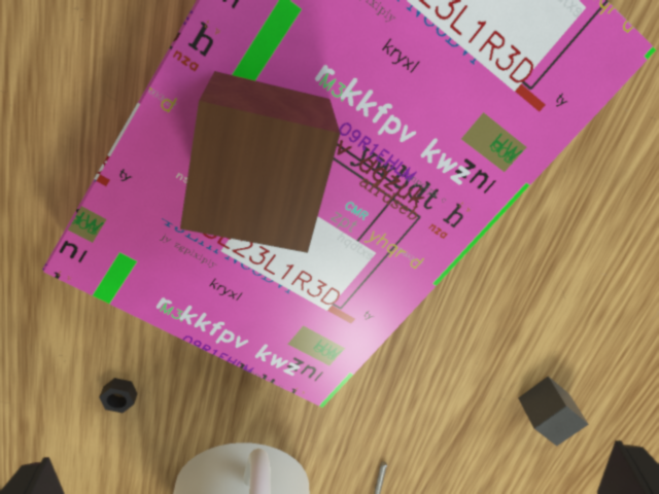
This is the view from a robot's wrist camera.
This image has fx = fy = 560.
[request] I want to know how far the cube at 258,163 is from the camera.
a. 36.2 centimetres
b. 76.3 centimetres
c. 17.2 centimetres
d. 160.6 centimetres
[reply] c. 17.2 centimetres
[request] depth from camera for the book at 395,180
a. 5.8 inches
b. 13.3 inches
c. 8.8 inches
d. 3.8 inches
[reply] c. 8.8 inches
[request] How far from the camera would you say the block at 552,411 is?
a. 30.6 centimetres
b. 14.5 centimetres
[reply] a. 30.6 centimetres
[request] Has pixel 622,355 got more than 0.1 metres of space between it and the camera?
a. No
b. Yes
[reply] b. Yes
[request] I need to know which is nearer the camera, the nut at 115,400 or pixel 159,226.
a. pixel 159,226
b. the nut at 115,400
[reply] a. pixel 159,226
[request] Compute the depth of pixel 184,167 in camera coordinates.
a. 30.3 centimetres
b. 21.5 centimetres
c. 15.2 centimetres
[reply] b. 21.5 centimetres
